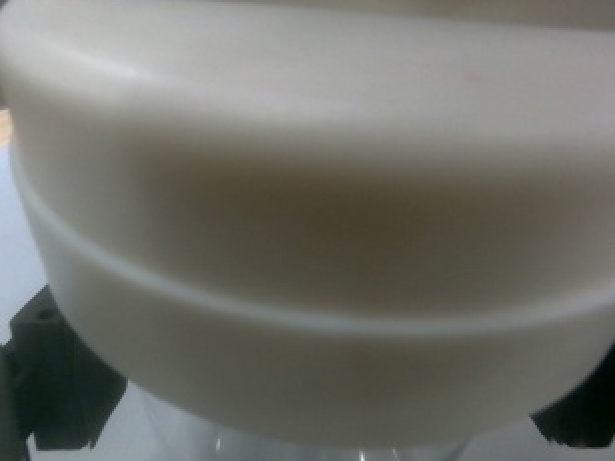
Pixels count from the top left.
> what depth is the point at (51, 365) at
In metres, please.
Close to 0.065 m.
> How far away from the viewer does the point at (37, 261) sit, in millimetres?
Looks like 169 mm.
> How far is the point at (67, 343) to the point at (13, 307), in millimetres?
Close to 110 mm.
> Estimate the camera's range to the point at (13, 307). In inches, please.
Depth: 5.9 in.
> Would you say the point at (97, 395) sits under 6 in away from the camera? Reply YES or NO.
YES
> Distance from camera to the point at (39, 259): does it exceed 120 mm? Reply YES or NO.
YES
